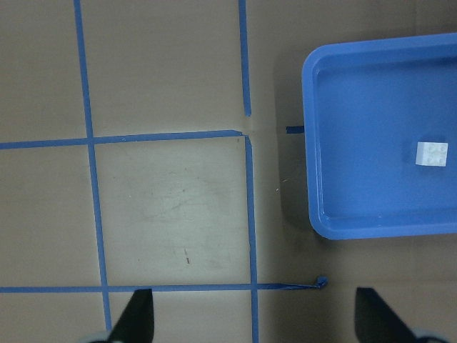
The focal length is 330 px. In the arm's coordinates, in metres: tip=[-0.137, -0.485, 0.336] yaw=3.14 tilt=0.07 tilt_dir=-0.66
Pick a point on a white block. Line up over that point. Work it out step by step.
White block: at (432, 153)
Where the gripper would land: (253, 195)
Offset right in the picture ≈ 0.247 m
Offset up in the picture ≈ 0.057 m
Picture right, in the arm's axes = (cos(yaw), sin(yaw)) = (cos(3.14), sin(3.14)) = (-1.000, 0.002)
Picture up, in the arm's axes = (-sin(yaw), cos(yaw)) = (-0.002, -1.000)
Move = offset right * picture right + offset up * picture up = 0.247 * (-1.000, 0.002) + 0.057 * (-0.002, -1.000) = (-0.247, -0.057) m
New position = tip + move = (-0.137, -0.485) + (-0.247, -0.057) = (-0.384, -0.542) m
Distance to move = sqrt((-0.247)^2 + (-0.057)^2) = 0.253 m
Lined up before the move (within 0.02 m)? 0.253 >= 0.02, so no
